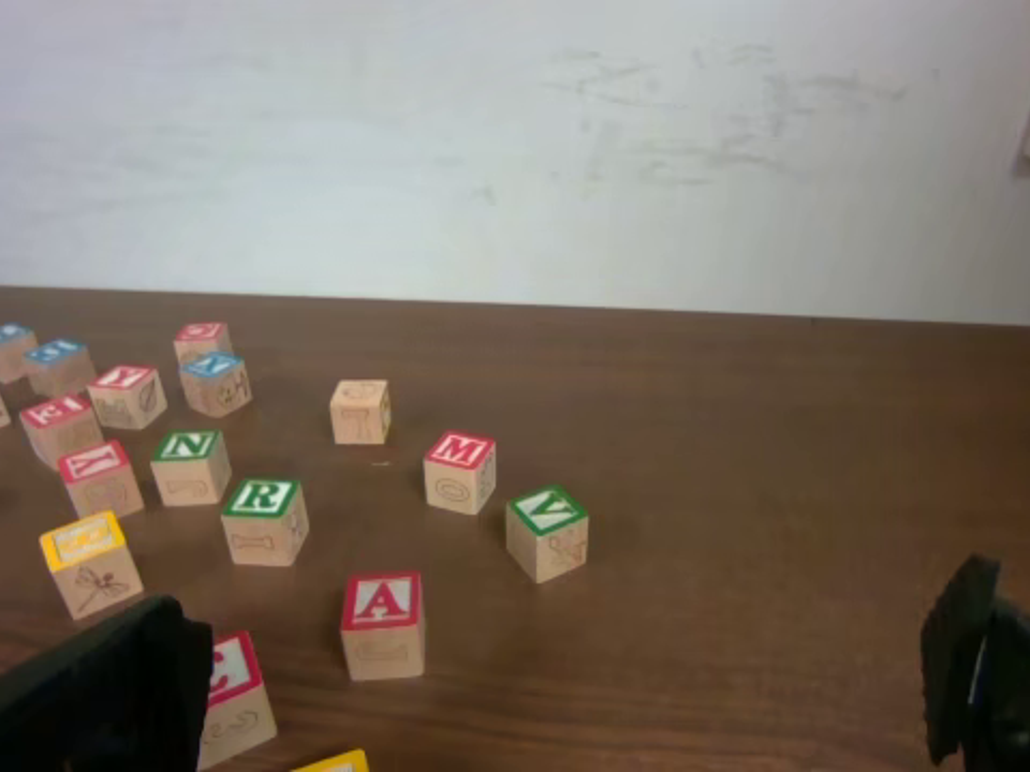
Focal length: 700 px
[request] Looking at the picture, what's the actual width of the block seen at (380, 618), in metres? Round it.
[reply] 0.03 metres
